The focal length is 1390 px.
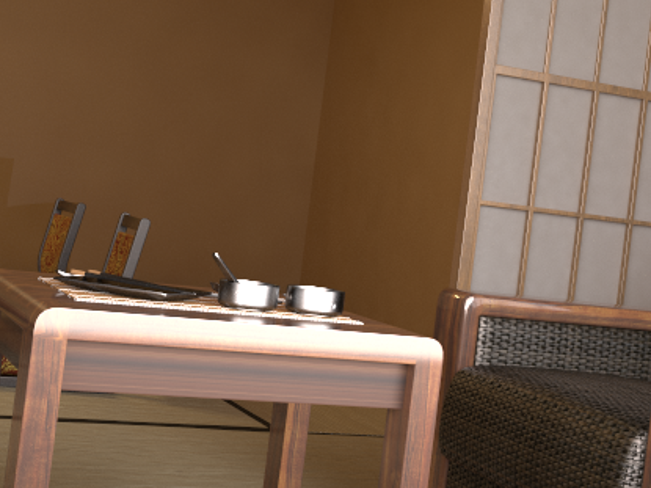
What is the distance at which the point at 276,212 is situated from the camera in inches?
360

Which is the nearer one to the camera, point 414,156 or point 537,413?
point 537,413

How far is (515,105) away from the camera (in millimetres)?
3614

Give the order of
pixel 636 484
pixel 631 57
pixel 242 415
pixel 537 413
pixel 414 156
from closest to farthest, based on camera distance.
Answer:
pixel 636 484 → pixel 537 413 → pixel 631 57 → pixel 242 415 → pixel 414 156

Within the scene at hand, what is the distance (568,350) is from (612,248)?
1.13 metres

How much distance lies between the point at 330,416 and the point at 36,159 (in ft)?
15.4

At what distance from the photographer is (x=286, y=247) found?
9.17 metres

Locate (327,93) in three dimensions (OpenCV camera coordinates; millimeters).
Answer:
(13, -989, 9119)

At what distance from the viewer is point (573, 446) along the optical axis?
2.11 m

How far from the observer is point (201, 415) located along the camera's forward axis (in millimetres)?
4134

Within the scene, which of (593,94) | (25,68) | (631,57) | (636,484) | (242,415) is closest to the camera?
(636,484)

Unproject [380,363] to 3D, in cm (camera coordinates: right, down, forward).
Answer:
(7, 16, 186)

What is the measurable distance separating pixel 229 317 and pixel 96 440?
185 centimetres

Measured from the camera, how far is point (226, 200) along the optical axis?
355 inches

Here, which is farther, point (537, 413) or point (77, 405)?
point (77, 405)

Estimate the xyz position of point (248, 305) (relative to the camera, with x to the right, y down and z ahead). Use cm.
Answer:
(-10, 8, 192)

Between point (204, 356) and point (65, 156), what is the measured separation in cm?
703

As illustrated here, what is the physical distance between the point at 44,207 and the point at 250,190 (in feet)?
4.27

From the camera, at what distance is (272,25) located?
903 centimetres

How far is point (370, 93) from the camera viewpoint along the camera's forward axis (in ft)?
27.6

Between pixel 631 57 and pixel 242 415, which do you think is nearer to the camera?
pixel 631 57

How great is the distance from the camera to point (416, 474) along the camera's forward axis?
1867mm

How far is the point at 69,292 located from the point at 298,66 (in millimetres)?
7322
